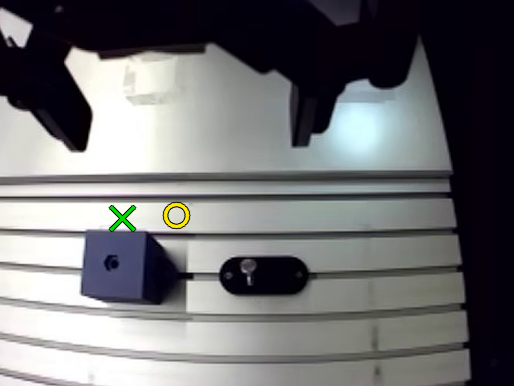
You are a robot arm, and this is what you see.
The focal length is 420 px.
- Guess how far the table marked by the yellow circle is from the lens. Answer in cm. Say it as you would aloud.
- Fifty-two centimetres
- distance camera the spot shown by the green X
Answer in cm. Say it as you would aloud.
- Fifty-two centimetres
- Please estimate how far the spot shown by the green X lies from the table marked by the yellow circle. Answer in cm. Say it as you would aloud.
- Seven centimetres
